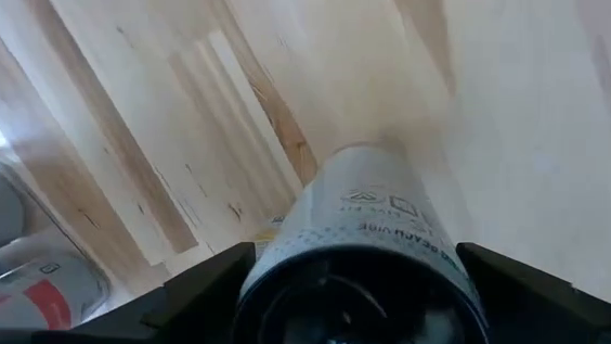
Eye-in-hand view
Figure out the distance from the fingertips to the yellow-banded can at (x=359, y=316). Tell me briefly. The gap between the jaw tips and the yellow-banded can at (x=359, y=316) is about 3.8 cm.
